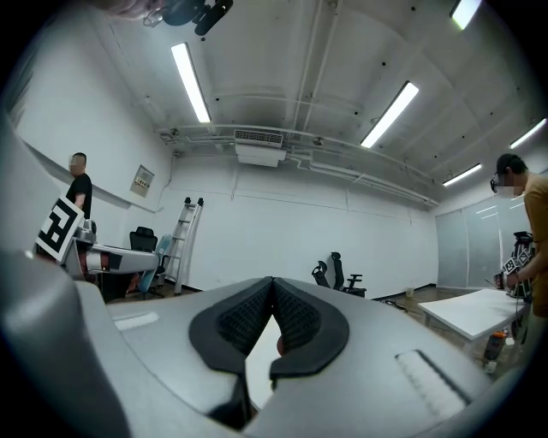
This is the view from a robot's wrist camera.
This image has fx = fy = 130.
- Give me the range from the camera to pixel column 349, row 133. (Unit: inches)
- 50.8 inches
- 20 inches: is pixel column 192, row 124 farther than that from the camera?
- Yes
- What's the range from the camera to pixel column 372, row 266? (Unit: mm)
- 1412 millimetres
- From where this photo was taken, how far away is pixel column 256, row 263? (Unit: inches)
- 52.7 inches
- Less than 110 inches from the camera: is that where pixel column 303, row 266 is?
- Yes
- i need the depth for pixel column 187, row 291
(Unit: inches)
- 45.0 inches
